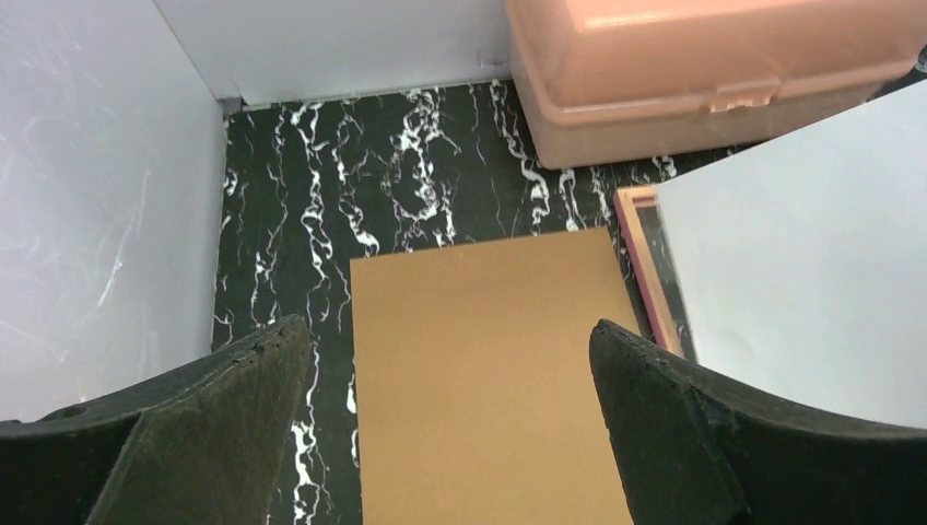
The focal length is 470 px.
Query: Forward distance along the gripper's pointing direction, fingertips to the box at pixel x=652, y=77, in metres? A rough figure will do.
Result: about 0.36 metres
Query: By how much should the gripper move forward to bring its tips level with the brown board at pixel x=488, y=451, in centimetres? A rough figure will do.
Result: about 7 centimetres
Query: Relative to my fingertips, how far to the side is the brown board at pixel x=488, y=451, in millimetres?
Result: right 34 millimetres
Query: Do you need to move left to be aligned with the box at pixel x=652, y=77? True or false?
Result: false
